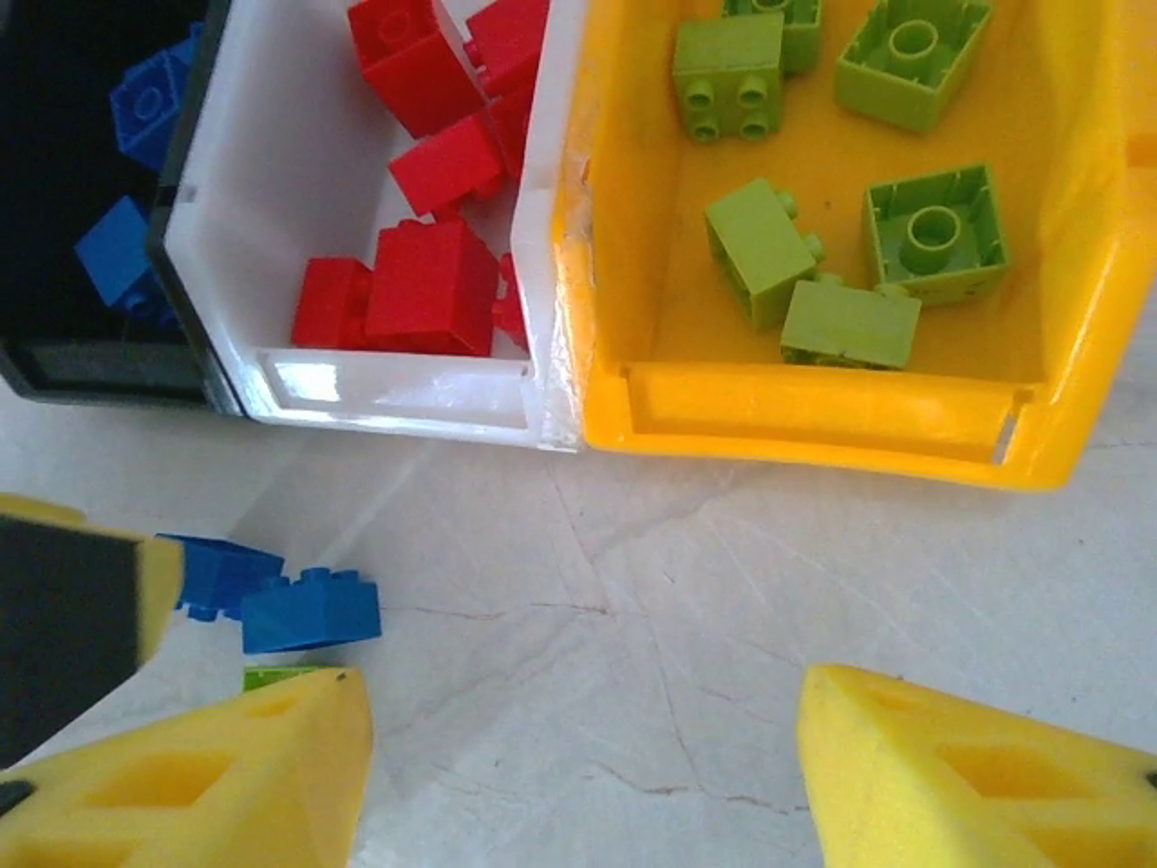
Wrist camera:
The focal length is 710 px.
**how wide the blue brick near (322, 610) is?**
24 millimetres

**Could you figure out which of the yellow bin near (995, 405) and the white plastic bin near (286, 181) is farther away?**
The white plastic bin

**How long is the blue brick near (322, 610) physically?**
41 millimetres

